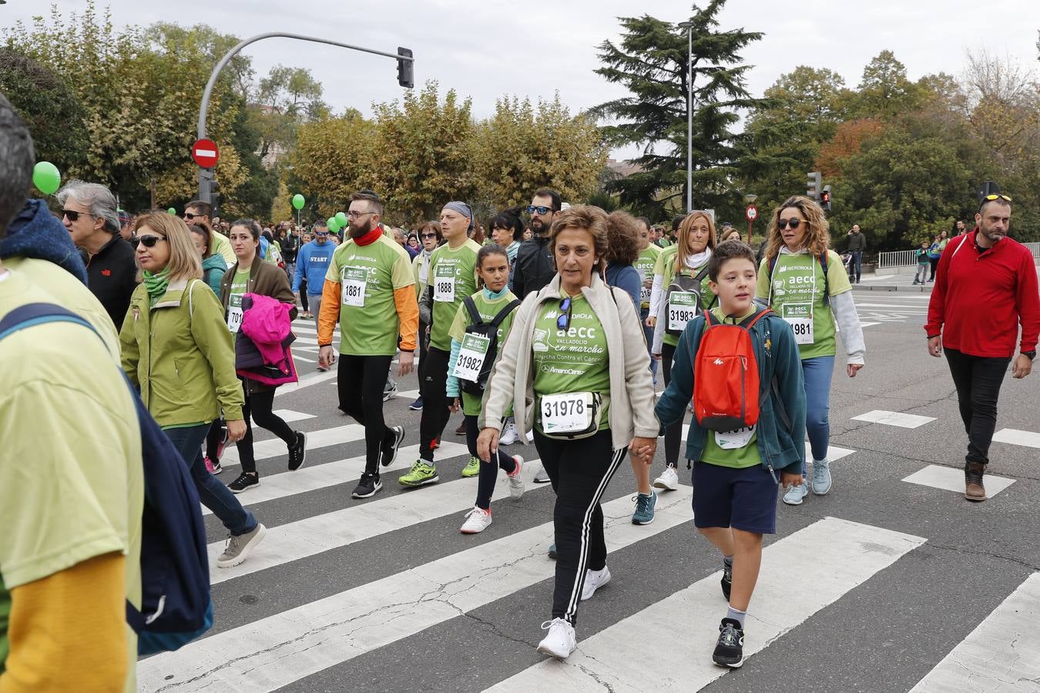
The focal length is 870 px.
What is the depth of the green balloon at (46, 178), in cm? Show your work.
Edges: (46, 161), (46, 195)
Physical span ≈ 20.0 cm
Span in pixels = 195 - 161 = 34 px
Depth = focal length · physical span / span in pixels = 870 · 20.0 / 34 = 511.8 cm
